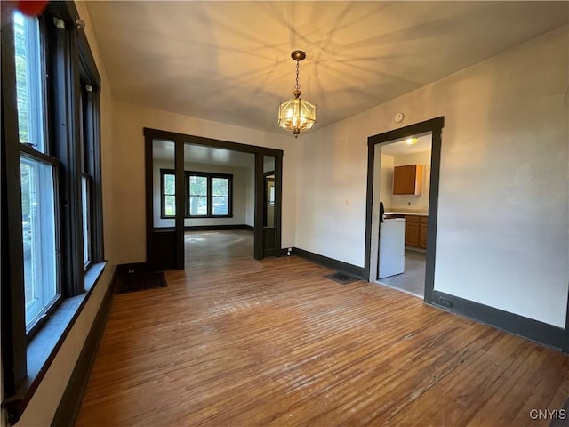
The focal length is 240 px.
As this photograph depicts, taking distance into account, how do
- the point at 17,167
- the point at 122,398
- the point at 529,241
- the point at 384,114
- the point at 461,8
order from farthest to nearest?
the point at 384,114
the point at 529,241
the point at 461,8
the point at 122,398
the point at 17,167

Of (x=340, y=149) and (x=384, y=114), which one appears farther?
(x=340, y=149)

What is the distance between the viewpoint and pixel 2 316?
0.75 meters

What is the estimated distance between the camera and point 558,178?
6.64 feet

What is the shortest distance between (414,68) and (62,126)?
319cm

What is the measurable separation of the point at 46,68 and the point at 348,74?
102 inches

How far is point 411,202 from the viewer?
21.9 feet

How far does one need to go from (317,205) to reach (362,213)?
1.15 m

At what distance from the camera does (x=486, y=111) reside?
8.02 ft

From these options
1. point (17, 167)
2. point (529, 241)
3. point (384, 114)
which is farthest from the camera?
point (384, 114)

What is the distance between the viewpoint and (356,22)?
1930 millimetres

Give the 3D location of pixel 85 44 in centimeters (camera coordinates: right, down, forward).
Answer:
(-148, -125, 177)

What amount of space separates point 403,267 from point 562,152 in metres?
2.62

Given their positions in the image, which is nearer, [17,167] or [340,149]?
[17,167]

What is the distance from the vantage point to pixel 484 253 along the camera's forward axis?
2.48 metres

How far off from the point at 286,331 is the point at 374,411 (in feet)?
3.21

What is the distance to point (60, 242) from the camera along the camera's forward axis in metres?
1.47

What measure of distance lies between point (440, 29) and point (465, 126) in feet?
3.53

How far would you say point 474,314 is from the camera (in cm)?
254

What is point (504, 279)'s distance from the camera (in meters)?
2.34

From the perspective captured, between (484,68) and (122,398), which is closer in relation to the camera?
(122,398)

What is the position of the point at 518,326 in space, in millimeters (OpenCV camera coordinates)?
(2204, 1058, 2234)

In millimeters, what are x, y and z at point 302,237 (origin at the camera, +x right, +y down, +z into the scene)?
(402, 539, 5238)
